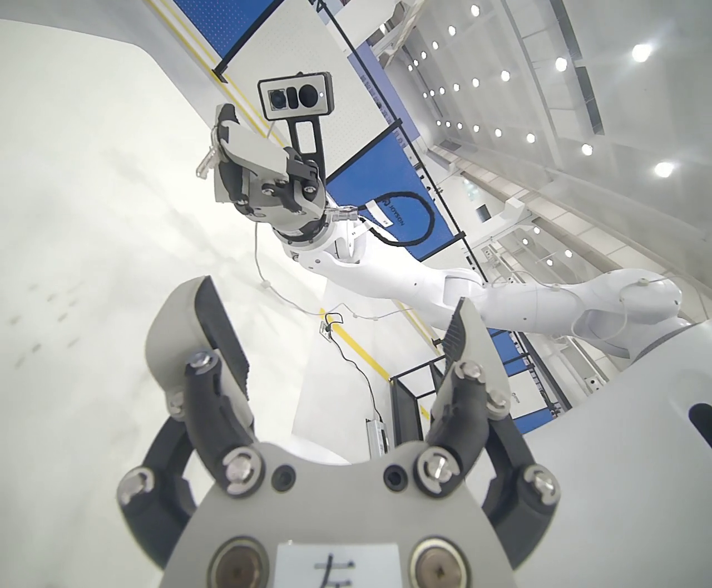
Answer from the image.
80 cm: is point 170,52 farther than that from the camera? Yes
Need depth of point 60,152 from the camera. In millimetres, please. 249 mm, roughly.
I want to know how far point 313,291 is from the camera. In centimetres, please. 60.2 cm.
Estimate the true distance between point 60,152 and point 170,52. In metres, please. I get 2.529 m.
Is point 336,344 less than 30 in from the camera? No
